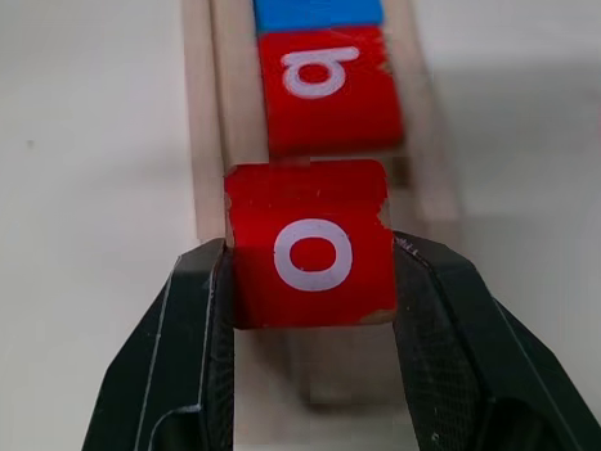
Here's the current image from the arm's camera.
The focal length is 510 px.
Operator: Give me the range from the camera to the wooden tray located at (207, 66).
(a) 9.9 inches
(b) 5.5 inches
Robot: (b) 5.5 inches
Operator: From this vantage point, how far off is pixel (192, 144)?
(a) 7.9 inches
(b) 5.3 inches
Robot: (b) 5.3 inches
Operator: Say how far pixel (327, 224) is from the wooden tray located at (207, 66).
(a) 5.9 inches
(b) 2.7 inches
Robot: (b) 2.7 inches
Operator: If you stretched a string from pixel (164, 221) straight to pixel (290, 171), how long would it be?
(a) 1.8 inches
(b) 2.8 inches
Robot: (a) 1.8 inches
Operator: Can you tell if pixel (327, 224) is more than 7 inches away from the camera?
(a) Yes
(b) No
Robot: (b) No
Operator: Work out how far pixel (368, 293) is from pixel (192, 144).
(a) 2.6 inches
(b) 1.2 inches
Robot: (a) 2.6 inches
